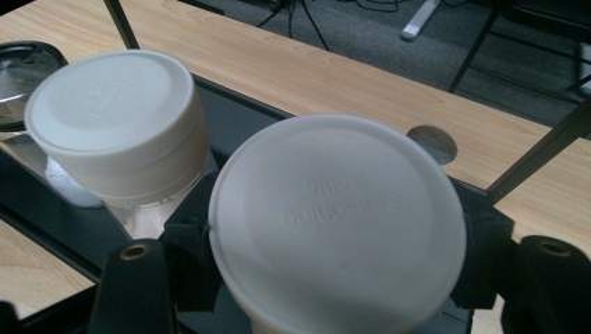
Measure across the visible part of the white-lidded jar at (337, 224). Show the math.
Actual size: about 6.1 cm
Endpoints: (209, 224), (464, 224)
Size in the image = 464 - 209 = 255 px
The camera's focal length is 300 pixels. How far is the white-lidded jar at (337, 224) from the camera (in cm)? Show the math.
Depth = focal length * actual size / size in the image = 300 * 6.1 / 255 = 7.2 cm
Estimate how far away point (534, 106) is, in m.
1.269
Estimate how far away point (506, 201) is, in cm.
26.3
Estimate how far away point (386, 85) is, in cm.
34.8
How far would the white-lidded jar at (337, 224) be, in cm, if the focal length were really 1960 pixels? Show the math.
Depth = focal length * actual size / size in the image = 1960 * 6.1 / 255 = 46.9 cm
